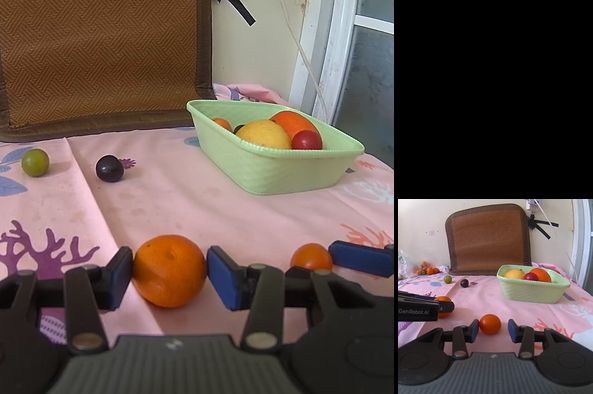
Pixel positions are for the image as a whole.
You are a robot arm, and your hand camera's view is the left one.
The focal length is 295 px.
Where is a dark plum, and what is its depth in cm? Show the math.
Position in the image: (109, 169)
Endpoints: (95, 168), (124, 168)
Size in pixels = 124 − 95 = 29 px
Physical size ≈ 2.6 cm
Distance from the camera = focal length × physical size ÷ size in pixels = 295 × 2.6 ÷ 29 = 26.4 cm
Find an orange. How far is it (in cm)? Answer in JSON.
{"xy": [169, 278], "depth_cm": 13.1}
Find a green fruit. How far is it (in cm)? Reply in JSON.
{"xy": [35, 162], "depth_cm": 24.9}
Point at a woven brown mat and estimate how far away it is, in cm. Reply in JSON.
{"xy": [96, 32], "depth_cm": 38.7}
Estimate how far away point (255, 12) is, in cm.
49.7
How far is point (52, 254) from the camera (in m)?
0.175
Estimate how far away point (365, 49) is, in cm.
44.7
